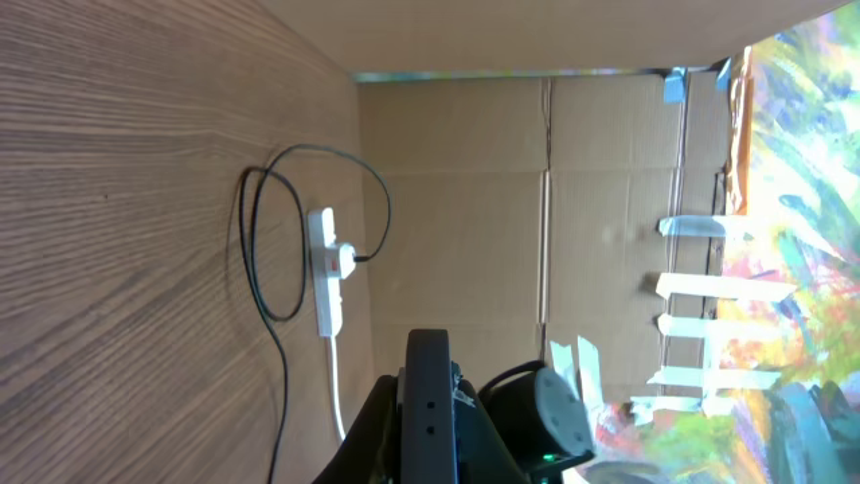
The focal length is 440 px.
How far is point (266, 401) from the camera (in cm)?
50.0
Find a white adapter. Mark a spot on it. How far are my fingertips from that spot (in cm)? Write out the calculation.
Where the fingertips would meet: pixel (426, 397), depth ≈ 9.5 cm
White adapter: pixel (332, 256), depth ≈ 65.5 cm
Ahead = object depth − fingertip depth = 65.5 − 9.5 = 56.0 cm
Right of the fingertips ≈ -14.7 cm
Down from the fingertips ≈ -1.4 cm
Distance = √(ahead² + right² + down²) = √(56.0² + (-14.7)² + (-1.4)²) = 57.9 cm
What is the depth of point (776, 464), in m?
1.145
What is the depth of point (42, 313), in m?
0.232
